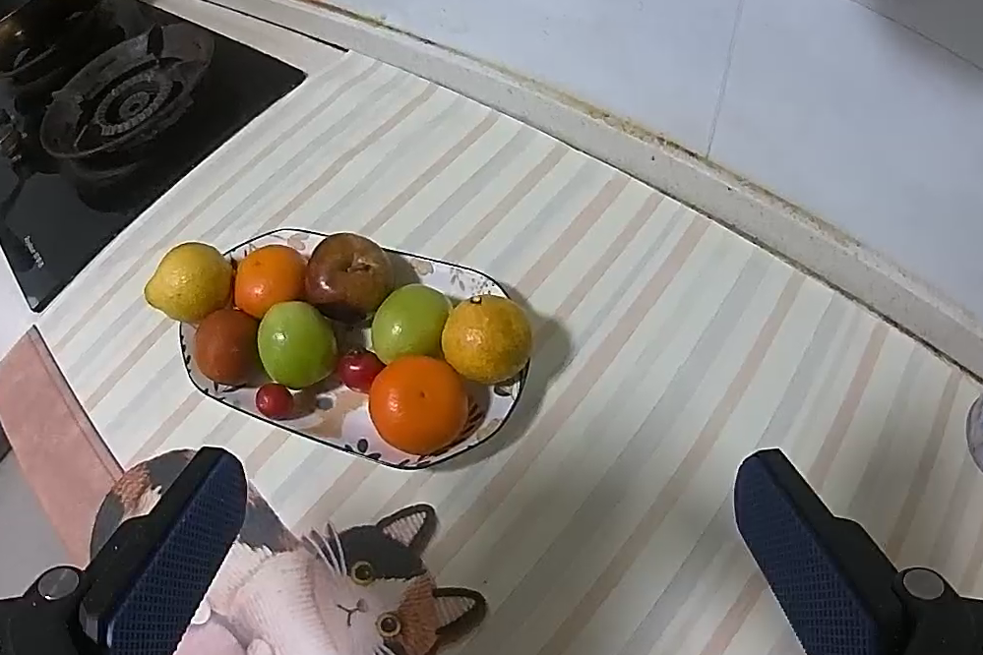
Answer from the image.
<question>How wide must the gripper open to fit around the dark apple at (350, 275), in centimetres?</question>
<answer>about 6.2 centimetres</answer>
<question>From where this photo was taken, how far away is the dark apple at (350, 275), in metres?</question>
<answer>about 0.413 metres</answer>
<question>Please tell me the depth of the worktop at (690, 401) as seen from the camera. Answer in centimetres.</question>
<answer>about 40.7 centimetres</answer>
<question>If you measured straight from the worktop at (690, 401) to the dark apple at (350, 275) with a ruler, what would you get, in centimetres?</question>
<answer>about 25.3 centimetres</answer>
